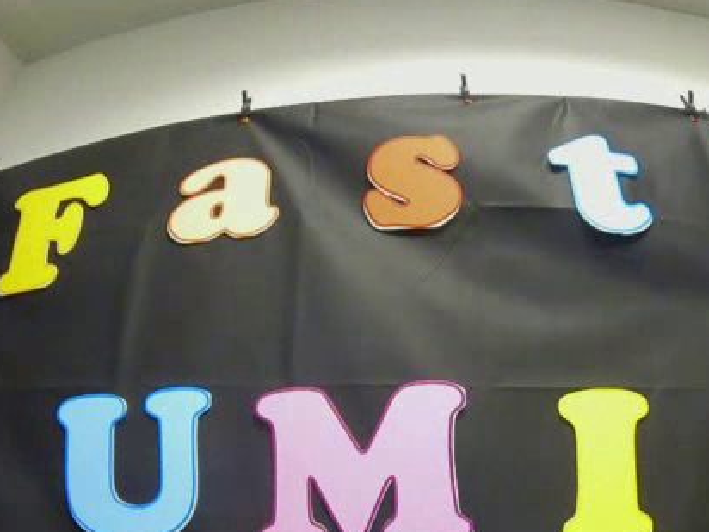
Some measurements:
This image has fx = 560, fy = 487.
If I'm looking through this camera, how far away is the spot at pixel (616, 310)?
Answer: Roughly 37.0 in from the viewpoint.
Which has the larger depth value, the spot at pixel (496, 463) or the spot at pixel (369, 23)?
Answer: The spot at pixel (369, 23) is farther.
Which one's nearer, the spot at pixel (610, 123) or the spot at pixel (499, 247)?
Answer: I'd say the spot at pixel (499, 247).
